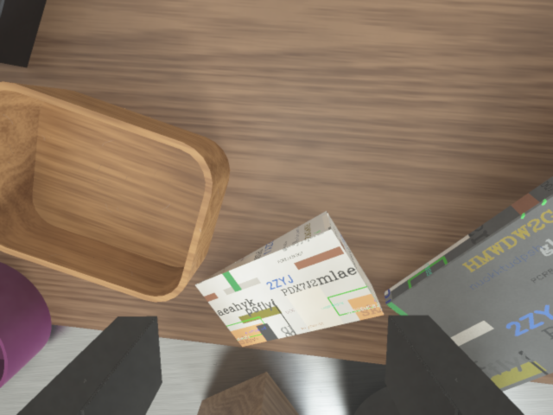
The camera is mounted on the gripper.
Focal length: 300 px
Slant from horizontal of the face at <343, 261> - 17 degrees
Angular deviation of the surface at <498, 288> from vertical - 76 degrees
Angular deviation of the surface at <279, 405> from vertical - 0 degrees
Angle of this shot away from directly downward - 17 degrees
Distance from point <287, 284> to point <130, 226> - 8 cm
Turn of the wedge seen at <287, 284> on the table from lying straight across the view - 32 degrees
